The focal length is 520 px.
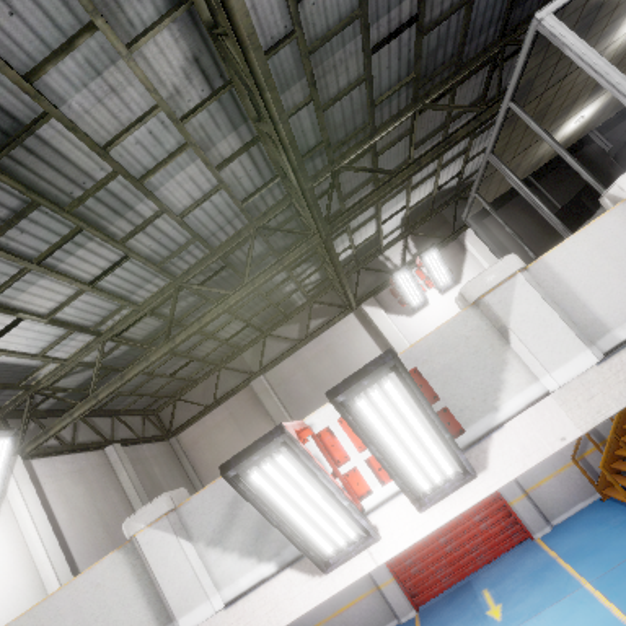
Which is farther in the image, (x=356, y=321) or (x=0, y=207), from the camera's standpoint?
(x=356, y=321)

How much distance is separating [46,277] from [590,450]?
14.9m

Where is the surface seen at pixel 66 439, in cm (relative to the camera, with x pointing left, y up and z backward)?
(595, -302, -1196)

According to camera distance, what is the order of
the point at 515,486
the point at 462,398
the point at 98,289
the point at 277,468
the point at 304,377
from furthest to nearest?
the point at 304,377 > the point at 515,486 > the point at 98,289 > the point at 462,398 > the point at 277,468

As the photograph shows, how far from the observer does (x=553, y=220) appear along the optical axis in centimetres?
812

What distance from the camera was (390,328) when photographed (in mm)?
16846

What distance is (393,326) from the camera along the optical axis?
1684cm

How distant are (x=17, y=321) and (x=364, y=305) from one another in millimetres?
11210

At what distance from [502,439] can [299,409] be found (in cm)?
1245

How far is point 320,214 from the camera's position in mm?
8732

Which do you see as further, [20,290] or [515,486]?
[515,486]

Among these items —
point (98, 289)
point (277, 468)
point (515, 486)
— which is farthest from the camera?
point (515, 486)

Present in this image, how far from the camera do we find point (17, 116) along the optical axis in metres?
4.88

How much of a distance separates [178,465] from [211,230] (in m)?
10.1

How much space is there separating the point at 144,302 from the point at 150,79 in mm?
5372

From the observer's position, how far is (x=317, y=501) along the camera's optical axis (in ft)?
14.4

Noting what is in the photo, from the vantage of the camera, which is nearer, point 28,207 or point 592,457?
point 28,207

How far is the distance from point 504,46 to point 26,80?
869cm

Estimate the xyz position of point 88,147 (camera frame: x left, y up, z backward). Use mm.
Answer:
(2635, 1944, -5740)

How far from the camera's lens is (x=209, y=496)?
5.17m

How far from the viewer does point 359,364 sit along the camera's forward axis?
17.0 meters

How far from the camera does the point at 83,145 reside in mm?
5768

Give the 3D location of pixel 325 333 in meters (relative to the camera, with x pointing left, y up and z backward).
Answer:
(-0.30, -0.63, -17.29)
